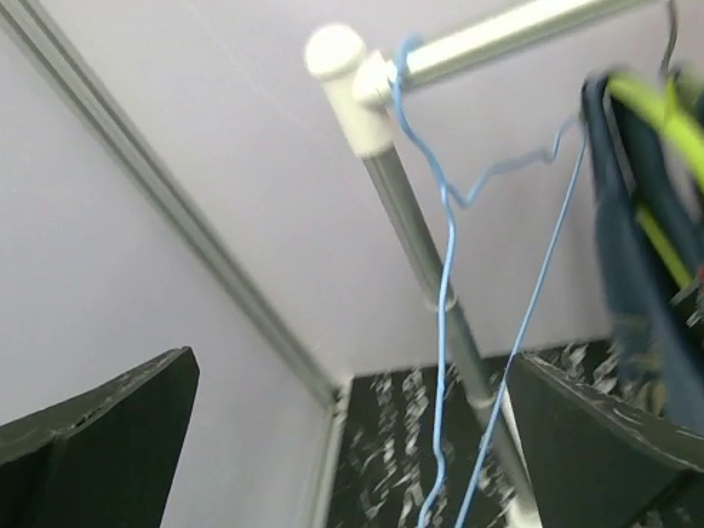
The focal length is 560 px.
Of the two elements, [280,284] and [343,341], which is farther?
[343,341]

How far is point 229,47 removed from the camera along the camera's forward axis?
21.50 inches

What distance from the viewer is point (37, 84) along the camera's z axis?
1.817 ft

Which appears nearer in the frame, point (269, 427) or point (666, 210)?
point (666, 210)

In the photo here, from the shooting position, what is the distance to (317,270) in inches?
29.20

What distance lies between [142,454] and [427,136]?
511 millimetres

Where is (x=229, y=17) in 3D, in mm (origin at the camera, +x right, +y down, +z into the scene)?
(-114, -228, 527)

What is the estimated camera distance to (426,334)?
79.9 centimetres

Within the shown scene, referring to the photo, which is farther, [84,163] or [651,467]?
[84,163]

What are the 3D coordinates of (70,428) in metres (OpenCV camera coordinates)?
(-0.044, 0.026, 0.086)

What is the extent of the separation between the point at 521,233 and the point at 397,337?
10.12 inches

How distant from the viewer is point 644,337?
453 millimetres

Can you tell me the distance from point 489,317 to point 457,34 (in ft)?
1.749

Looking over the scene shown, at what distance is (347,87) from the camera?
28.5 cm

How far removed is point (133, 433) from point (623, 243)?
40.1 cm

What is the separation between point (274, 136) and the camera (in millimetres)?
606

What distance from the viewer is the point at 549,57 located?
19.91 inches

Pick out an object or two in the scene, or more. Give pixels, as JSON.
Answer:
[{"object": "blue hanger", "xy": [441, 317]}]
